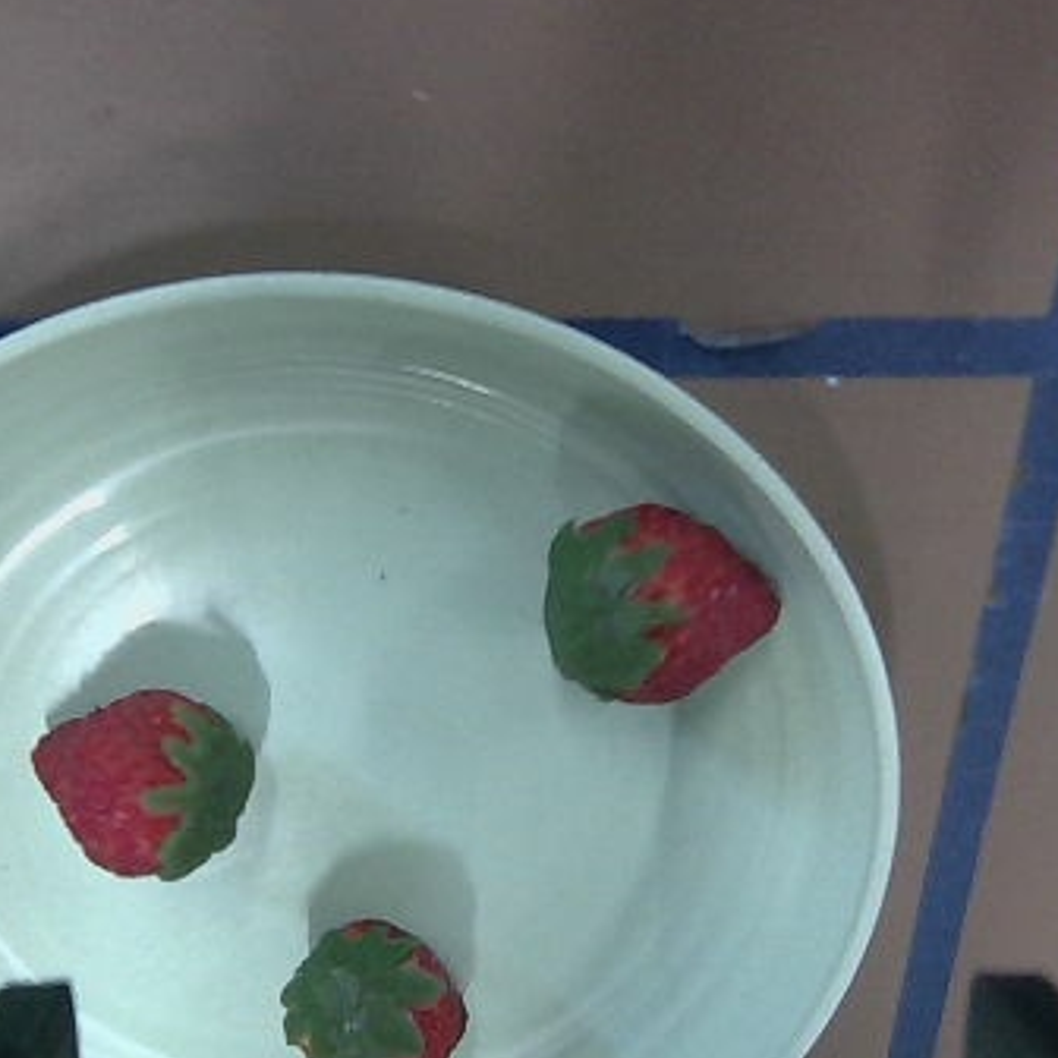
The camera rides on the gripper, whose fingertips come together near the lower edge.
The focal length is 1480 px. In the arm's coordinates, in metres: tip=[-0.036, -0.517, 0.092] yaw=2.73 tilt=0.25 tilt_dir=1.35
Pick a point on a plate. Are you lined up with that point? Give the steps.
Plate: at (272, 495)
Going straight down, the gripper lands at: (462, 623)
Error right in the picture ≈ -0.030 m
Error up in the picture ≈ 0.025 m
Picture right, in the arm's axes = (cos(yaw), sin(yaw)) = (cos(2.73), sin(2.73)) = (-0.916, 0.400)
Picture up, in the arm's axes = (-sin(yaw), cos(yaw)) = (-0.400, -0.916)
Move = error right × picture right + error up × picture up = -0.030 × (-0.916, 0.400) + 0.025 × (-0.400, -0.916) = (0.017, -0.035) m
Target = tip + move = (-0.036, -0.517) + (0.017, -0.035) = (-0.019, -0.552) m
Length of the move = √(0.017² + (-0.035)²) = 0.039 m
Lined up (within 0.02 m)? 0.039 ≥ 0.02, so no
